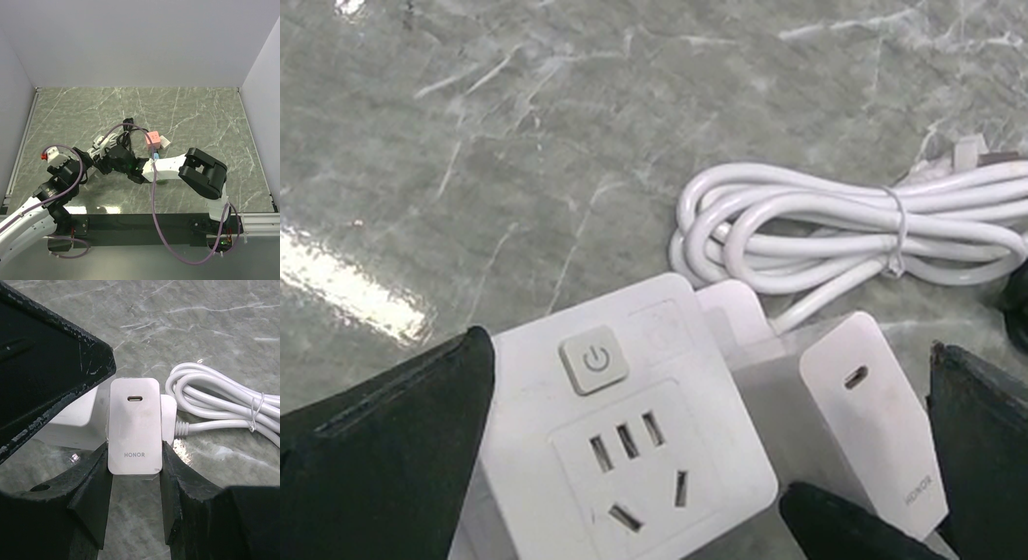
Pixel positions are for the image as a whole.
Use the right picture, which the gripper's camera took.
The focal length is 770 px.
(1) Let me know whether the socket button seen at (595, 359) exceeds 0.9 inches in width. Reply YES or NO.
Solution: NO.
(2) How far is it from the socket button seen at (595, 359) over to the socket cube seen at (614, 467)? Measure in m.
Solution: Approx. 0.023 metres.
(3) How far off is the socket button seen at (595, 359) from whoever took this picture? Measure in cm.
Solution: Approx. 16.3 centimetres.
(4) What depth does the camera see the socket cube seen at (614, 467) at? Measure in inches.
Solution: Approx. 6.3 inches.
